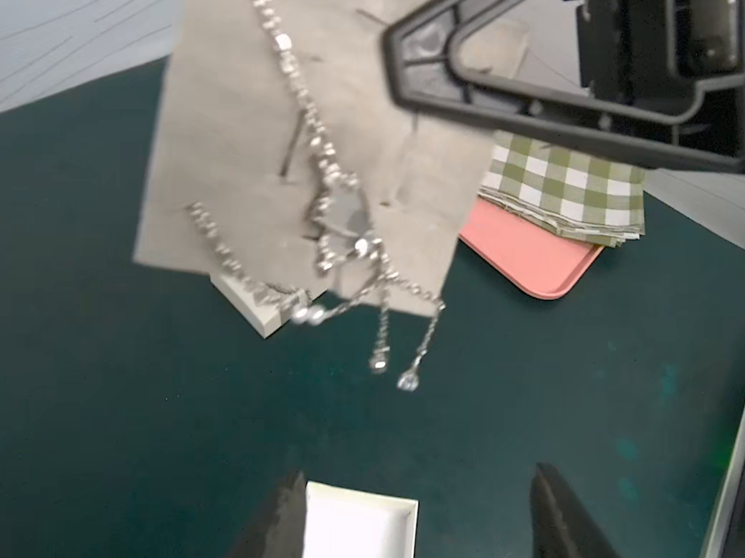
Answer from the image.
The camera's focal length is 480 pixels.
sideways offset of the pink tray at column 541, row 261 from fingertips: right 12.5 centimeters
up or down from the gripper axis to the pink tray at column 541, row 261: down
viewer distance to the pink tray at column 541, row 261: 48.8 centimeters
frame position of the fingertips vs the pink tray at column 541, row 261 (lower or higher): lower
